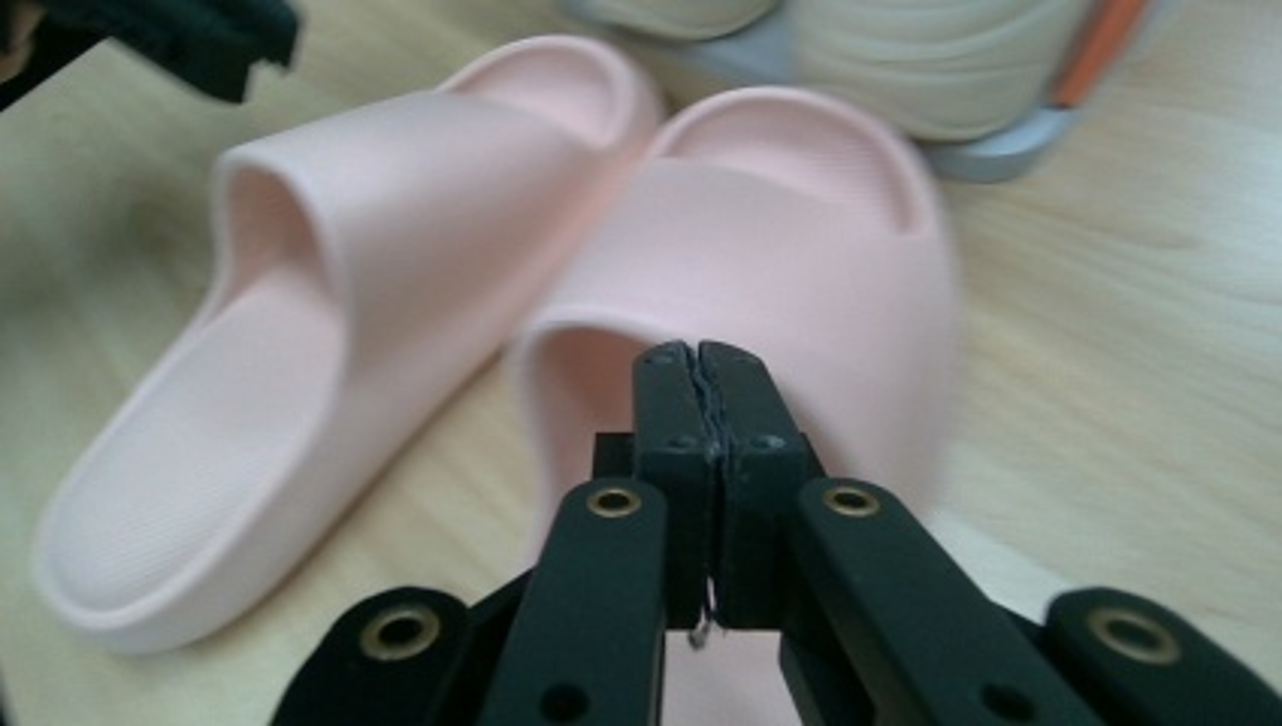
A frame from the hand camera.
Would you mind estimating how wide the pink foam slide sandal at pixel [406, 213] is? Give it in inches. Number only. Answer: 3.8
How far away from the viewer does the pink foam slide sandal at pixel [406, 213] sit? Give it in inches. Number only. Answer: 7.0
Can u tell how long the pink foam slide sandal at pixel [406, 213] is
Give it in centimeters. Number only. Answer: 24.8
